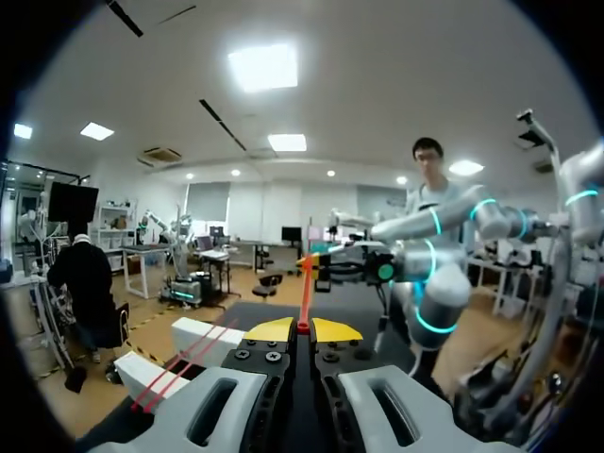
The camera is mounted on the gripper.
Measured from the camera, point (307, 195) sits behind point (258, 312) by 4.42 m.
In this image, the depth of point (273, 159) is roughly 3.77 m.
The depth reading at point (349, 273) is 0.38 m.
